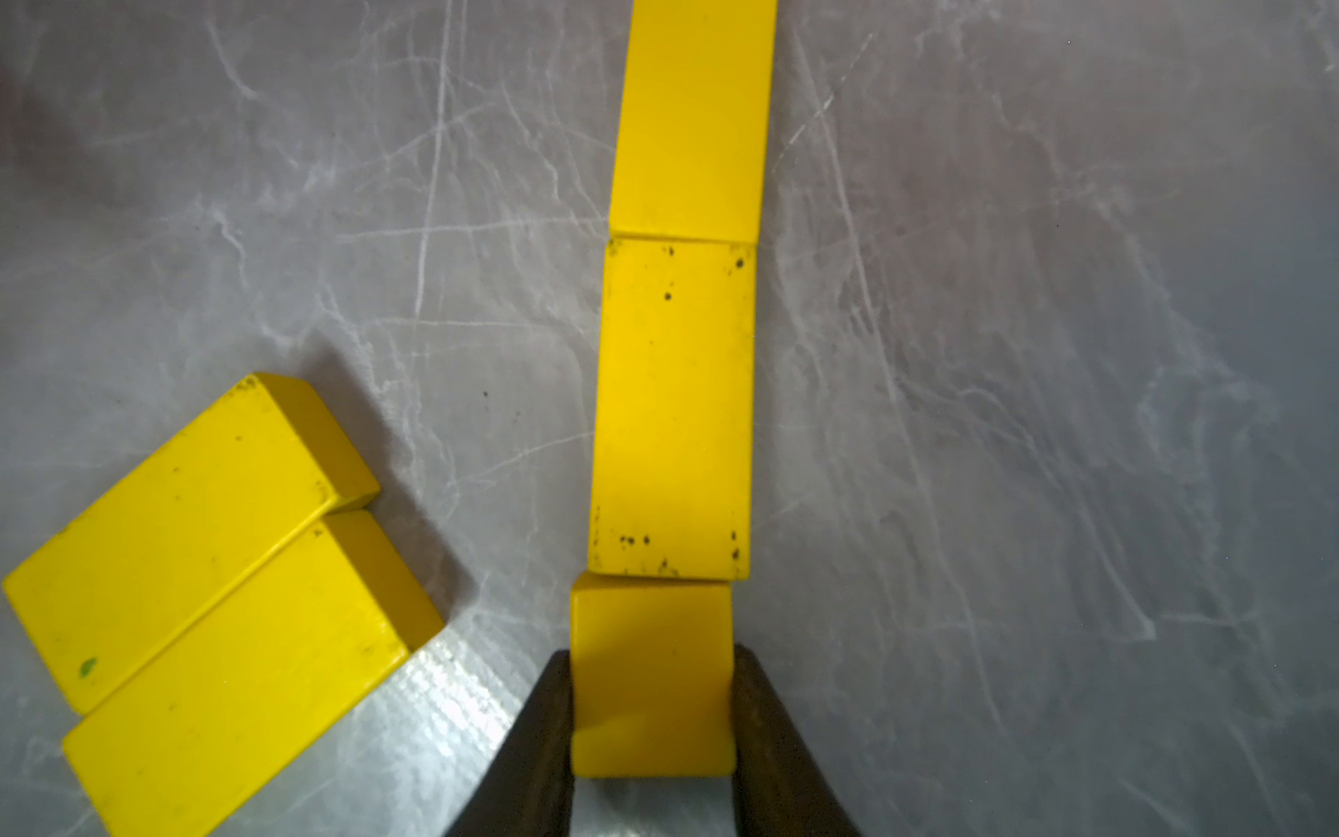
The straight-line distance between the speckled yellow brick at x=674, y=405 and the small yellow cube at x=653, y=653 is 4 cm.
The small yellow cube is approximately 3 cm in width.
The speckled yellow brick is at a depth of 9 cm.
The range from the camera to the small yellow cube is 9 cm.
